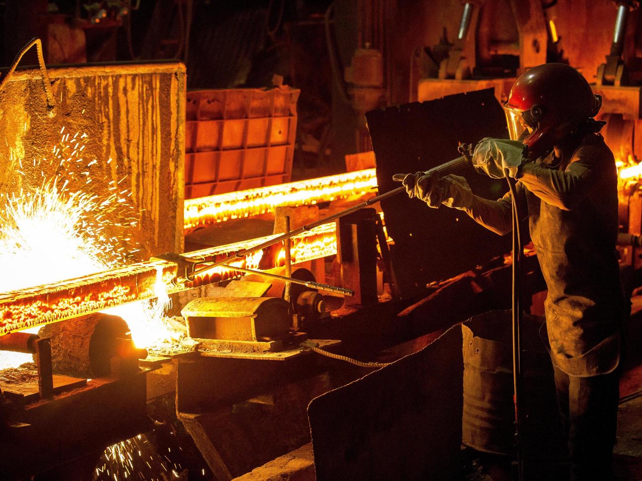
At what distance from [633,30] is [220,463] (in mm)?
5934

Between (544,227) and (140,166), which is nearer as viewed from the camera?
(544,227)

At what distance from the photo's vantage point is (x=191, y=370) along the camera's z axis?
364 cm

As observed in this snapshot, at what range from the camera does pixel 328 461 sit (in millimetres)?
3072

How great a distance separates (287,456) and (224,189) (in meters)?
3.29

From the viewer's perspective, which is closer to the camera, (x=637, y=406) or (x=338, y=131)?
(x=637, y=406)

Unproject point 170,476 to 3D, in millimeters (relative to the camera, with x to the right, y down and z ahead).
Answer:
(-740, 1161, 3988)

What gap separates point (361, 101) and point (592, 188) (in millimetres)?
5666

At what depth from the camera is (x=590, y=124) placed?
3.22 meters

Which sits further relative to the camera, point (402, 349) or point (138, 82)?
point (402, 349)

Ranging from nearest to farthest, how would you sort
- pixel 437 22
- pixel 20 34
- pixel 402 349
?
pixel 402 349
pixel 20 34
pixel 437 22

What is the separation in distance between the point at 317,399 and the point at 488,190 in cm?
246

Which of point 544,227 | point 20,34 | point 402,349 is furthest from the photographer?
point 20,34

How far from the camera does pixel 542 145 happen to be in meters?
3.19

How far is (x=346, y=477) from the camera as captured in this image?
3.14 meters

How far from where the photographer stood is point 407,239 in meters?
4.60

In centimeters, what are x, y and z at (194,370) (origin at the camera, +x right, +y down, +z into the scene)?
(-57, 59, 365)

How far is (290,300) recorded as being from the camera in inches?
159

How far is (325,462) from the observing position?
10.0ft

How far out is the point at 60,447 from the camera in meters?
3.20

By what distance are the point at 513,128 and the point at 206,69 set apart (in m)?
10.9

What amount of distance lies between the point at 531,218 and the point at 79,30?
694 centimetres

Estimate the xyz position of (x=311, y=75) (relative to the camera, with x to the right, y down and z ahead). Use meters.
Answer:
(-0.14, -2.44, 11.99)
